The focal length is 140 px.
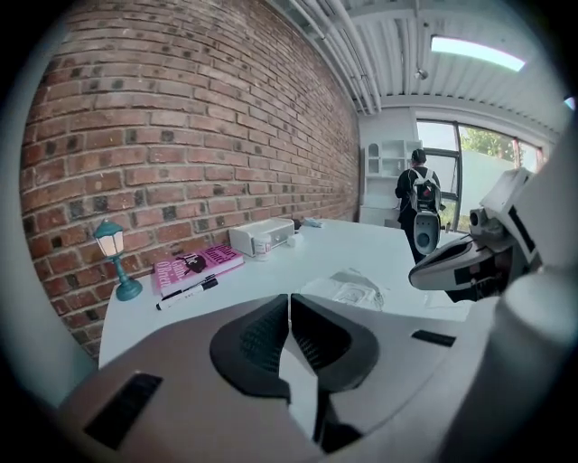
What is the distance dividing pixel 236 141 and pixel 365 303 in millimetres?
624

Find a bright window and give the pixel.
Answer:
(479,149)

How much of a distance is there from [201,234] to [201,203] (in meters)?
0.107

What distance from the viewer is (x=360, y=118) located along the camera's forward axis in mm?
2067

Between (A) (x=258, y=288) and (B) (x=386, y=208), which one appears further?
(B) (x=386, y=208)

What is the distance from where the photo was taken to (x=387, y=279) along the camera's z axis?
0.948ft

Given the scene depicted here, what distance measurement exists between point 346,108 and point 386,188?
150.3 cm

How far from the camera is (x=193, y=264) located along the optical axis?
32.1 centimetres

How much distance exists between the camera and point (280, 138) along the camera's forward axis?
0.639 m

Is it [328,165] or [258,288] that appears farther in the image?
[328,165]

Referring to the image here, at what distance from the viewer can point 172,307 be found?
200 mm

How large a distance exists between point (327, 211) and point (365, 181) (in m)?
1.559

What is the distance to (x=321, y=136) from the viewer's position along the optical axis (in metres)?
0.993

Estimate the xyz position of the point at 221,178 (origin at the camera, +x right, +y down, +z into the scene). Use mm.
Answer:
(-239, -182, 447)

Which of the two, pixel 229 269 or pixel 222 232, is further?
pixel 222 232

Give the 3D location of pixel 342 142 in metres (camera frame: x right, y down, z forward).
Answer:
(0.658, -1.042, 1.413)

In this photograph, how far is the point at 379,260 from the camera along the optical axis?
1.267 feet

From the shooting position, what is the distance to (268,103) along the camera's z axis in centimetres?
52.9

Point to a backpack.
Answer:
[416, 195]
